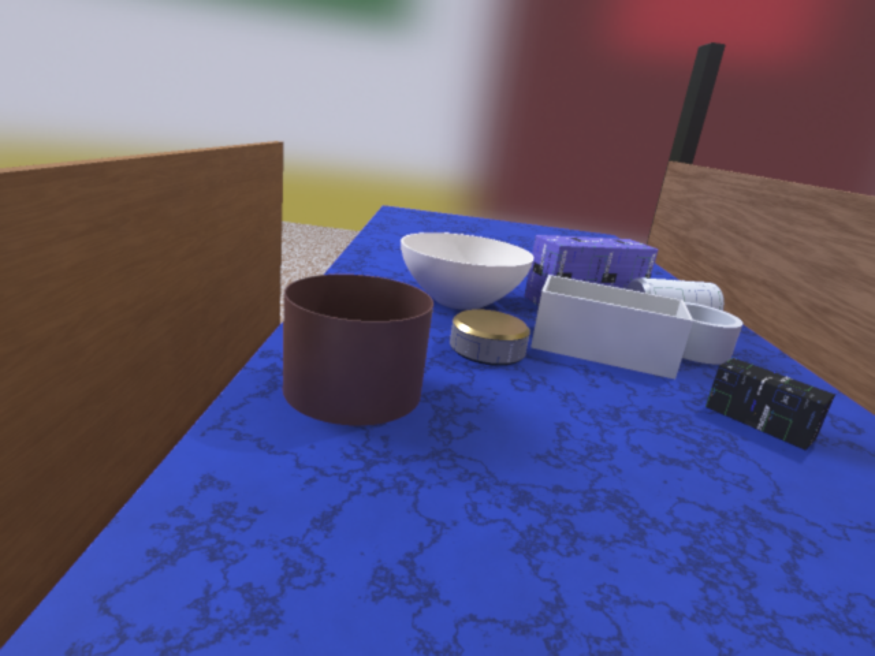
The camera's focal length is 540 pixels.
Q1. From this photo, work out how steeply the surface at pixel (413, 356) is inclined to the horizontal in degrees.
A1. About 89 deg.

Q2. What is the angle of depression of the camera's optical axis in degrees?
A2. About 21 deg.

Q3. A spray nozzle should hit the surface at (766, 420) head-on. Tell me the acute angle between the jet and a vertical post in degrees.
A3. About 90 deg.

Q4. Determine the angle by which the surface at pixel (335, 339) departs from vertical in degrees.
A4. About 0 deg.

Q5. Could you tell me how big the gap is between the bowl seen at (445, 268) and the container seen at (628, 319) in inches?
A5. About 1.2 inches.

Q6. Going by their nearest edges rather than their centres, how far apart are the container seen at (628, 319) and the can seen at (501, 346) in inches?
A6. About 0.7 inches.

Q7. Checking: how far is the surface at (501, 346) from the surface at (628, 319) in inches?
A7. About 5.8 inches.

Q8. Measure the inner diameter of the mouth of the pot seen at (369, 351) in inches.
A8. About 4.7 inches.

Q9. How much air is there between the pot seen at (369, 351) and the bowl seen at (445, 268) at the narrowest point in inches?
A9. About 6.3 inches.

